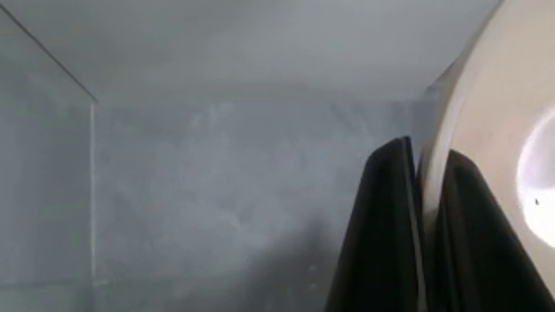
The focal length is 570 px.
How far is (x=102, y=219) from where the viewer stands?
0.804 meters

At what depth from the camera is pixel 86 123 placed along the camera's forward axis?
0.795m

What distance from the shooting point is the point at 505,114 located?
15.7 centimetres

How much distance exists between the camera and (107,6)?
1.532 feet

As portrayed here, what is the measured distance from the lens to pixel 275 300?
0.802 metres

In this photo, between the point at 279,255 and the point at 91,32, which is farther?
the point at 279,255

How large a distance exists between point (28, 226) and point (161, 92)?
209 millimetres

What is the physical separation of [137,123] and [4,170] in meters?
0.271

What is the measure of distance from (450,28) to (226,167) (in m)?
0.392

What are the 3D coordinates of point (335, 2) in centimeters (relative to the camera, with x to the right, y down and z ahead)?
(4.8, -12.4, 47.2)

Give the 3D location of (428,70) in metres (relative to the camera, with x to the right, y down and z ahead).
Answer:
(0.175, -0.099, 0.653)

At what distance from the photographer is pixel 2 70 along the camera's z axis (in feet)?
1.810

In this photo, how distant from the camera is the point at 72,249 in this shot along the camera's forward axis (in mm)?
723

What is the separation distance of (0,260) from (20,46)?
0.602 ft

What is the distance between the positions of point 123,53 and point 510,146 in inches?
18.22

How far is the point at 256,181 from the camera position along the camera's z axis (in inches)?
32.04

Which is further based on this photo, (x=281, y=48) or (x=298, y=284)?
(x=298, y=284)

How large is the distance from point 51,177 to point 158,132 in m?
0.174

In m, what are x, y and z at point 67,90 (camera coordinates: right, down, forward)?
(-0.219, -0.069, 0.663)

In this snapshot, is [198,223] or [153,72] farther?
[198,223]

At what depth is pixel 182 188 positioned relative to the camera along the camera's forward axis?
31.87 inches
